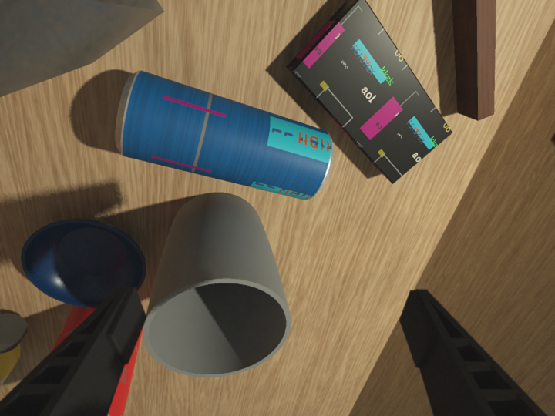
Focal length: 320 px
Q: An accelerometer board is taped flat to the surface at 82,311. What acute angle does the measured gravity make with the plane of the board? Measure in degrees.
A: 0
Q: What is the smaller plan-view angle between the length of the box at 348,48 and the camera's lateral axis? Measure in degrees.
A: 45
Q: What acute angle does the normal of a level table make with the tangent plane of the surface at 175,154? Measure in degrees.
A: 70
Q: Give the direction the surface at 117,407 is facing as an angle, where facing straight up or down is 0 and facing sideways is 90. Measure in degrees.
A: 90
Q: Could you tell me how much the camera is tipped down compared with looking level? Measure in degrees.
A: 58
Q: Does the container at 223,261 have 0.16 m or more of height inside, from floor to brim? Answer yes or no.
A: No
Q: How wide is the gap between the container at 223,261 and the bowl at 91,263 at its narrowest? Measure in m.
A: 0.02
